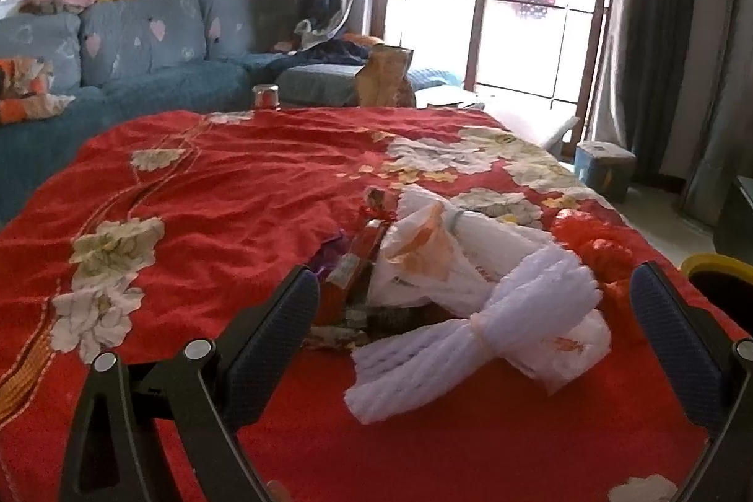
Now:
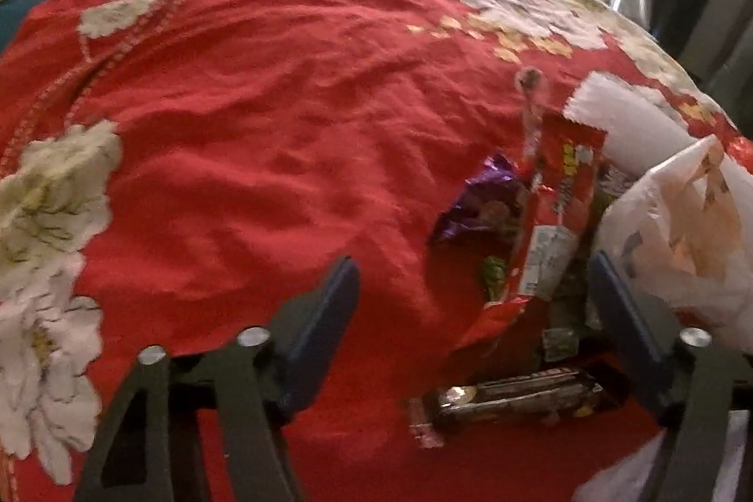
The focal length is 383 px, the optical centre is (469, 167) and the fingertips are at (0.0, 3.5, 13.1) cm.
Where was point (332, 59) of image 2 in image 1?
[283, 194]
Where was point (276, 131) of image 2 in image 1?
[247, 228]
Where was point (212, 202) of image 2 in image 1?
[210, 255]
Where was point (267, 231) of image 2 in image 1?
[234, 267]
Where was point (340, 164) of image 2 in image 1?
[274, 243]
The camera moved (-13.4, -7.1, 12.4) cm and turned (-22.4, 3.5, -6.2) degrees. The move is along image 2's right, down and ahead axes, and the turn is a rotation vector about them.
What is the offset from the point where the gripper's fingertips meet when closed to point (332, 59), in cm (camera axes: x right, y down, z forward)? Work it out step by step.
Same point in image 1: (283, 194)
Lens distortion: too large to triangulate
Depth: about 22.9 cm
Right of the camera: about -8.9 cm
Down from the camera: about -6.9 cm
Offset = (right, down, depth) - fingertips = (-8.9, -6.9, 22.9) - (0.0, 3.5, 13.1) = (-8.9, -10.4, 9.8) cm
Between the fingers? no
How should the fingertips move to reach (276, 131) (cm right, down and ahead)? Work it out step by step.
Same point in image 1: (247, 228)
Lens distortion: too large to triangulate
Depth: about 17.9 cm
Right of the camera: about -10.0 cm
Down from the camera: about -1.8 cm
Offset = (right, down, depth) - fingertips = (-10.0, -1.8, 17.9) - (0.0, 3.5, 13.1) = (-10.0, -5.3, 4.8) cm
Between the fingers? no
